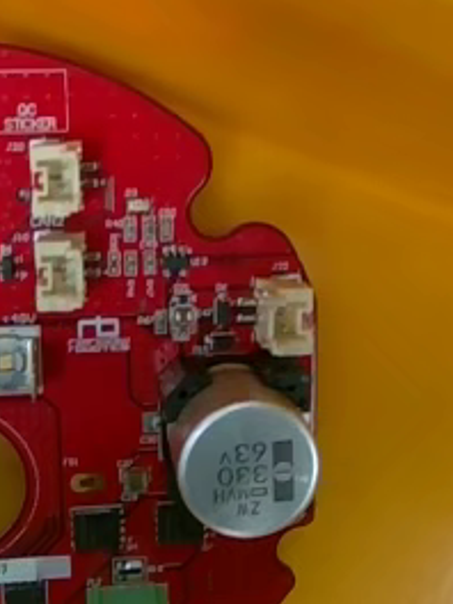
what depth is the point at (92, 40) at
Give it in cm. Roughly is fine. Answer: roughly 10 cm
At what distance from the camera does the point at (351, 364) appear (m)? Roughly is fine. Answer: roughly 0.13 m
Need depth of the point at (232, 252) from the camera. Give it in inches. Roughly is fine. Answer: roughly 4 in
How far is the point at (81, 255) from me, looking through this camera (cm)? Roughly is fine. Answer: roughly 10 cm
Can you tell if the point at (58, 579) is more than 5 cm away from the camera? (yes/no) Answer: yes
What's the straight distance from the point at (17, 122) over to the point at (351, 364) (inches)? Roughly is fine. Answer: roughly 2 in
